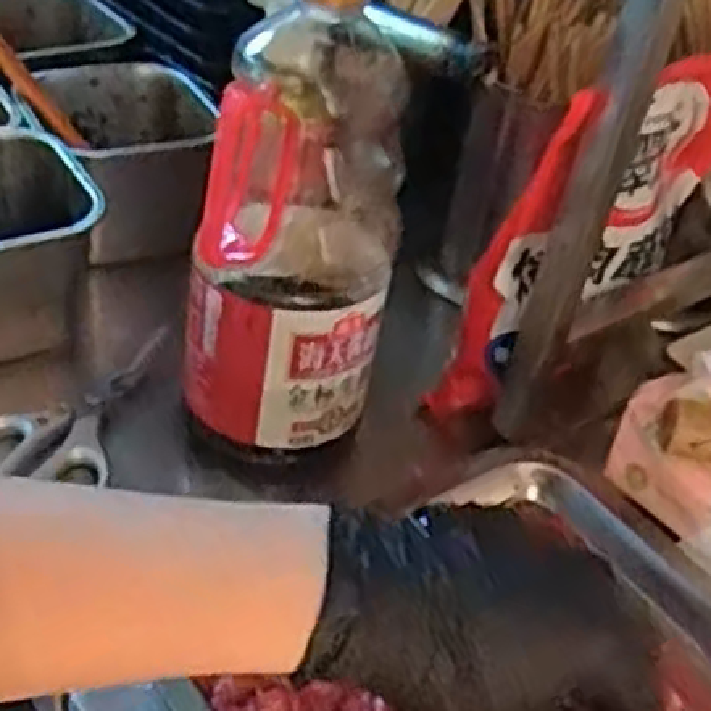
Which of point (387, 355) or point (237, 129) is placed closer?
point (237, 129)

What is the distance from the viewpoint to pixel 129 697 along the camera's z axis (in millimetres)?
481

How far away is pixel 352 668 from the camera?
0.351 m

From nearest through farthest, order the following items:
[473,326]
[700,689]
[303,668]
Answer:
[303,668]
[700,689]
[473,326]

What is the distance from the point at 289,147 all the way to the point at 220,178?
3.9cm

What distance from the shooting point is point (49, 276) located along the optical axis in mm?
653

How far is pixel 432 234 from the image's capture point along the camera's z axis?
78.7 centimetres

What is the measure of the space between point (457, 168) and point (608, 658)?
430 millimetres

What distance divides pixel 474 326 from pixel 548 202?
0.300 ft

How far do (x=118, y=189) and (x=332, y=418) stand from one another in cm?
29.9

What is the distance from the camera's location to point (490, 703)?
0.364 metres

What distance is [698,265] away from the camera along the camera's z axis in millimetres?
700

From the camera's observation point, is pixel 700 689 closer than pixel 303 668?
No

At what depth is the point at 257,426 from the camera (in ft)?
1.899

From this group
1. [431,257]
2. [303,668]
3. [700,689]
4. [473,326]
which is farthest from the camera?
[431,257]

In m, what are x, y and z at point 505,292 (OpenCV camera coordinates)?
(0.083, -0.036, 0.609)

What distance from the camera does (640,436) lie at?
594 mm

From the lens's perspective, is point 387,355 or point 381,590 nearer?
point 381,590

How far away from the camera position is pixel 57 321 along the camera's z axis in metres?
0.659

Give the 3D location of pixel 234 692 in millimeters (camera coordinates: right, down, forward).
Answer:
(-52, 142, 447)

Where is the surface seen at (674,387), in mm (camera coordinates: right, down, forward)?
(166, 17, 576)

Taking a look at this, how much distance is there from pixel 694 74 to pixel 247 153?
23.8 centimetres

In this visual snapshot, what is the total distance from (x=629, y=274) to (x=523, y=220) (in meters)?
0.112
